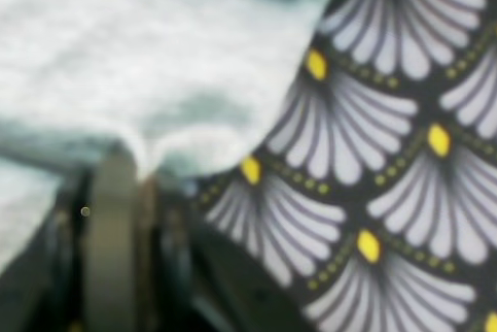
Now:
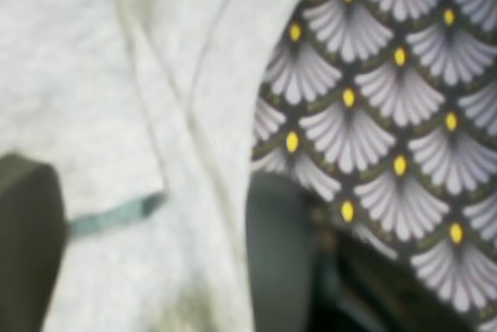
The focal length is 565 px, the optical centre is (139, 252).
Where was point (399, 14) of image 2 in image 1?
out of view
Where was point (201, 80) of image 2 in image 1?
out of view
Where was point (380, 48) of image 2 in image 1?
out of view
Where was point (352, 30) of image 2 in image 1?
out of view
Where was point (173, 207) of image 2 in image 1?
out of view
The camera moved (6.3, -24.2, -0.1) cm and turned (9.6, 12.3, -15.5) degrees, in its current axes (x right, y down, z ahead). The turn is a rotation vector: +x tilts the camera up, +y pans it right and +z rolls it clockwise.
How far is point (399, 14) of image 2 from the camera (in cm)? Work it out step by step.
Same point in image 1: out of view, so can't triangulate
Depth by eye ~ 19.6 cm
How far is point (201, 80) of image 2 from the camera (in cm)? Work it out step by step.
Same point in image 1: out of view, so can't triangulate
Depth by eye ~ 17.8 cm
